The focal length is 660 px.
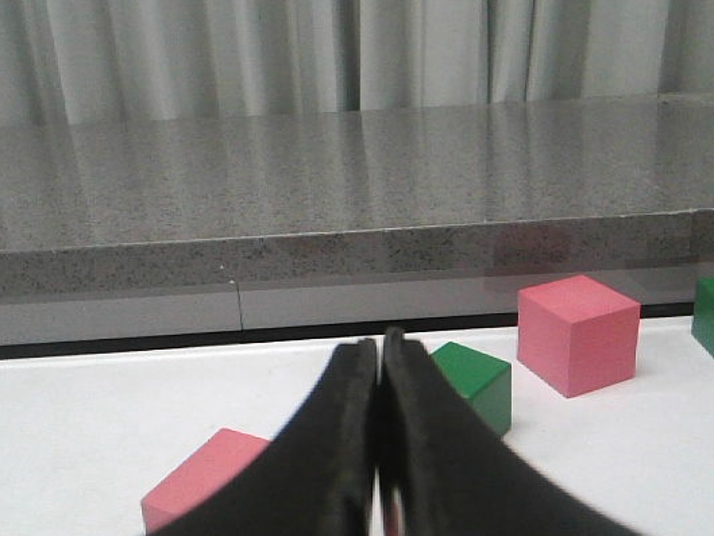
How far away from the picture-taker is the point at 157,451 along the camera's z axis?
447 mm

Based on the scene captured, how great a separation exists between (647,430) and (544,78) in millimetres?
822

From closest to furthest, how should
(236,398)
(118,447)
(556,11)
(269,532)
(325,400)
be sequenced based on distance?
(269,532)
(325,400)
(118,447)
(236,398)
(556,11)

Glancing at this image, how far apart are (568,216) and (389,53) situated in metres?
0.683

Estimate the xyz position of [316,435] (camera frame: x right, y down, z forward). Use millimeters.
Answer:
(-5, 21, 87)

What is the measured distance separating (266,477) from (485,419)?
0.355 metres

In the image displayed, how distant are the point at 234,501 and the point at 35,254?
52.5 cm

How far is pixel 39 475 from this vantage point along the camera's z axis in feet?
1.424

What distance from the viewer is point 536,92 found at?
112.8 centimetres

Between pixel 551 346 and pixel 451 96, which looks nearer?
pixel 551 346

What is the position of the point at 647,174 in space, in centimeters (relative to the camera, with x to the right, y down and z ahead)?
(28.1, -9.0, 63.2)

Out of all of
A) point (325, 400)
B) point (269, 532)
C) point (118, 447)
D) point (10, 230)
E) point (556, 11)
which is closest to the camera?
point (269, 532)

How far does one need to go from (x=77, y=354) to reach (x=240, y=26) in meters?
0.695

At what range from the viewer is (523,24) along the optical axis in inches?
42.74

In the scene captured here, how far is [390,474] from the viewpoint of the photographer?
102 mm

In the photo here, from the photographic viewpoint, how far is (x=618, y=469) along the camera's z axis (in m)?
0.400

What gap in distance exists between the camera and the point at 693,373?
0.485 m

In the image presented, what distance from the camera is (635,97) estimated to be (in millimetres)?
1090

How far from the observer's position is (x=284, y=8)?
3.643 feet

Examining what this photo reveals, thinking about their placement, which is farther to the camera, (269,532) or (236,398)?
(236,398)

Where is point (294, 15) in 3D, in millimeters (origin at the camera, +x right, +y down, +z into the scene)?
(-106, -429, 1110)

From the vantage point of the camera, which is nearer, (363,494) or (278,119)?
(363,494)

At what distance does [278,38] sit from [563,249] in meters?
0.758
